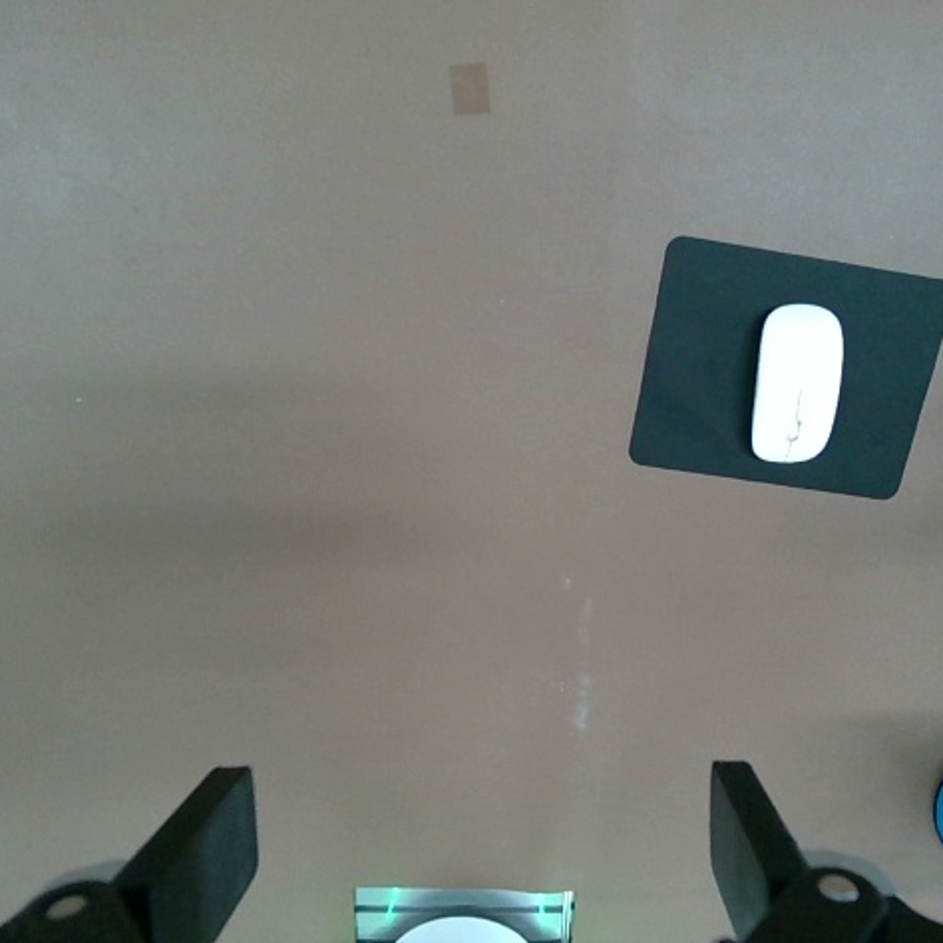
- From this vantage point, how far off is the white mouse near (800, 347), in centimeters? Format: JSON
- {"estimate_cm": 52.6}
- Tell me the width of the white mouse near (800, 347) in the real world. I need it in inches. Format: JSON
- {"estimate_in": 2.3}
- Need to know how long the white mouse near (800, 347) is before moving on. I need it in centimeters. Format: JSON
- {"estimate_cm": 11.0}
